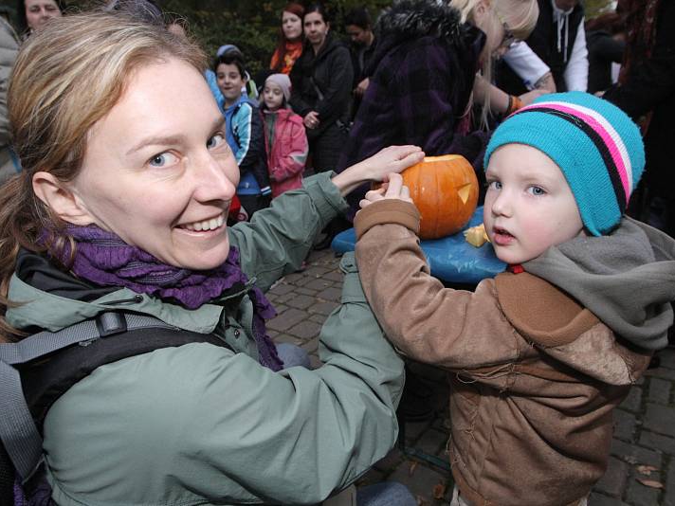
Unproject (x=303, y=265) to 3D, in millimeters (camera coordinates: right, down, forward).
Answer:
(-419, 159, 6038)

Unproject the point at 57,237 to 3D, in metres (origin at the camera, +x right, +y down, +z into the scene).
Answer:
(-0.72, -0.04, 1.24)

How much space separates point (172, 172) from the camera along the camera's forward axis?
47.0 inches

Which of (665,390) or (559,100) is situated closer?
(559,100)

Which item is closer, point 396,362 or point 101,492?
point 101,492

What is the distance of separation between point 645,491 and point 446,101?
7.66 feet

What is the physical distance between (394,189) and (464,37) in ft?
4.66

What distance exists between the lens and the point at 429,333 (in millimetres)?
1345

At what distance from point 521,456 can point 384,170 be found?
1163 millimetres

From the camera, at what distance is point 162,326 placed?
45.2 inches

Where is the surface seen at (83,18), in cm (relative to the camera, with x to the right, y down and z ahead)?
(-64, -60, 123)

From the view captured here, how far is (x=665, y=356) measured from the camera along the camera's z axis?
3.77 metres

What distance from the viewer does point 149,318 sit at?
1.15m

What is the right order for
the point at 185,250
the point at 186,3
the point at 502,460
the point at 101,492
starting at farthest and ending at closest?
1. the point at 186,3
2. the point at 502,460
3. the point at 185,250
4. the point at 101,492

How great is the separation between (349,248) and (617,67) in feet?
22.8

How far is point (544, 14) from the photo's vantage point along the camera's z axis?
13.1ft

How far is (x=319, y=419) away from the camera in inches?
44.6

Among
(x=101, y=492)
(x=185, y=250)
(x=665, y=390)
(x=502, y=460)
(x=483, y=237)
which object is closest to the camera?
(x=101, y=492)

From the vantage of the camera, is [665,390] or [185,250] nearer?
[185,250]

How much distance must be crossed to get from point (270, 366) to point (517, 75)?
122 inches

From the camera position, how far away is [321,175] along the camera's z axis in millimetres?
2044

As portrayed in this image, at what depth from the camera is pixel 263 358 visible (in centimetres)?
158

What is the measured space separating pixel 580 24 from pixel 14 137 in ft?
14.7
